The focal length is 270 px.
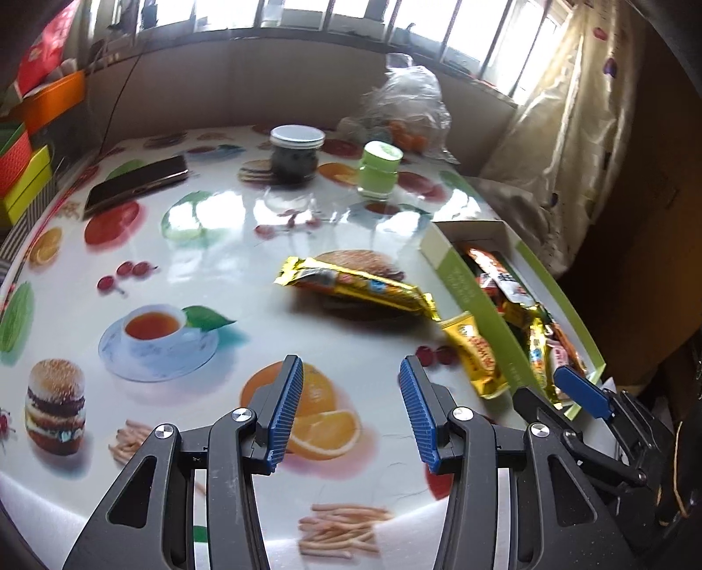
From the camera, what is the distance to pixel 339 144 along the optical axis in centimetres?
44.2

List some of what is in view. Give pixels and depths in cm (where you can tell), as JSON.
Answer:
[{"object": "green-lidded jar", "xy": [379, 169], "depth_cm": 30.8}, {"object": "green-and-white box", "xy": [464, 289], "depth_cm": 23.9}, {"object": "white lid", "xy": [298, 134], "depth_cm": 29.7}, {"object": "smaller gold packet", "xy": [475, 359], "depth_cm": 19.8}, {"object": "long gold snack bar", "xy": [355, 287], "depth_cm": 21.1}, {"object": "clear plastic bag", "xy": [404, 105]}]

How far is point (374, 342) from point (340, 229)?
134 mm

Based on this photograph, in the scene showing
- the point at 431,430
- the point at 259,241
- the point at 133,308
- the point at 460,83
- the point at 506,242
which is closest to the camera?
the point at 431,430

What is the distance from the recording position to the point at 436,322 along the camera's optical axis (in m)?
0.233

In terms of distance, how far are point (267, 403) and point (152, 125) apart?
1.997 ft

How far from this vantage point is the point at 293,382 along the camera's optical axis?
10.2 centimetres

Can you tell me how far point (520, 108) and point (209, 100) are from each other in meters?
0.807

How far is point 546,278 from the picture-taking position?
278 mm

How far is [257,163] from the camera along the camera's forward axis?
0.340m

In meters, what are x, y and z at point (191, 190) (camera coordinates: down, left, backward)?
(-0.128, 0.195, -0.276)

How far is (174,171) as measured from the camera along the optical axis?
280 mm

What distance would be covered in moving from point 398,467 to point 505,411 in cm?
11.1

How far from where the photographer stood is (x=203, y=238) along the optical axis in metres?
0.234

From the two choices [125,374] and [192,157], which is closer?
[125,374]

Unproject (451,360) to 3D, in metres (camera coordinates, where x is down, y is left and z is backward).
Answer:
(0.056, -0.087, -0.212)

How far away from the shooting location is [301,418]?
0.525ft

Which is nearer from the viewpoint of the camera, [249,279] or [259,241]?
[249,279]
